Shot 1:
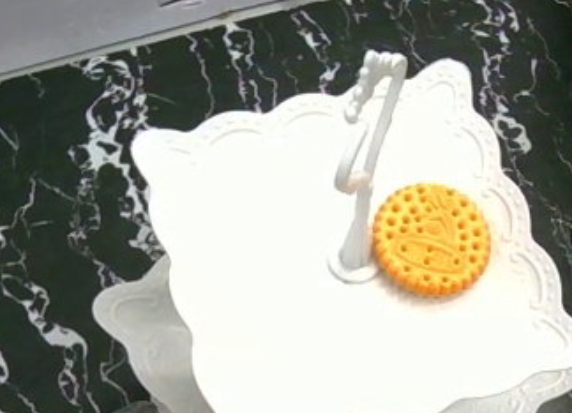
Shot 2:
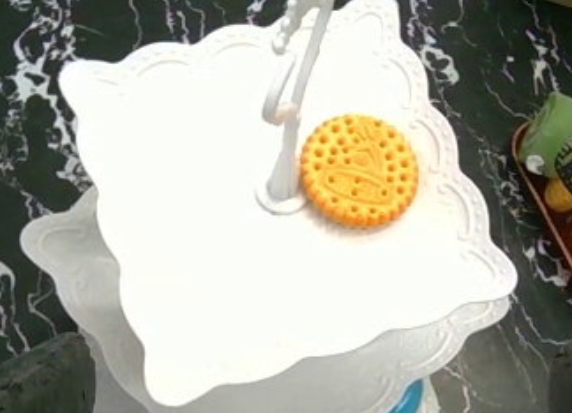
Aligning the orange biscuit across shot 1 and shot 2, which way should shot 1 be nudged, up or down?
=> Up
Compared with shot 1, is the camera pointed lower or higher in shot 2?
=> Lower
